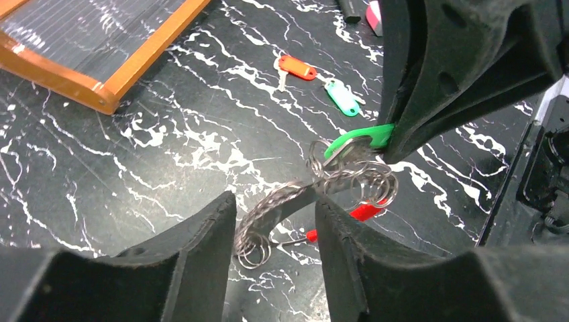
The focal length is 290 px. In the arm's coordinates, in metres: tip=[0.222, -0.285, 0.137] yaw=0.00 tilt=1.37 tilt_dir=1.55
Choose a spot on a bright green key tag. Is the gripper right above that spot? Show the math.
Bright green key tag: at (340, 94)
Spot straight below the gripper: (257, 247)
Error right in the image ~ 0.091 m
Error up in the image ~ 0.180 m
Image right, in the arm's axes = (cos(yaw), sin(yaw)) = (cos(0.00), sin(0.00)) = (1.000, 0.000)
Image up, in the arm's axes = (-sin(yaw), cos(yaw)) = (0.000, 1.000)
Move = error right * image right + error up * image up = 0.091 * (1.000, 0.000) + 0.180 * (0.000, 1.000) = (0.091, 0.180) m
New position = tip + move = (0.222, -0.285) + (0.091, 0.180) = (0.313, -0.105) m
Length of the move = sqrt(0.091**2 + 0.180**2) = 0.202 m
Lined up (within 0.02 m)? 0.202 >= 0.02, so no
